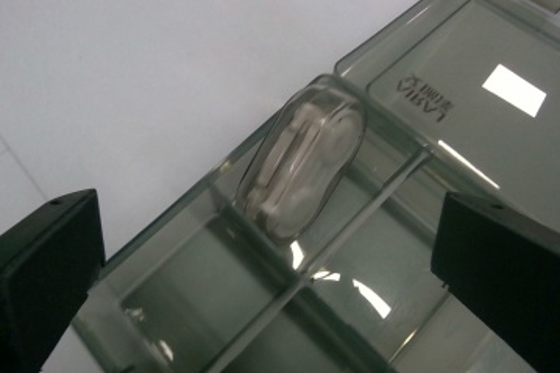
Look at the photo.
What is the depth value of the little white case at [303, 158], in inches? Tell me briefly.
The little white case at [303, 158] has a depth from the camera of 5 inches.
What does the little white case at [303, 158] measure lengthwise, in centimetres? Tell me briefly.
The estimated length of the little white case at [303, 158] is 6 centimetres.
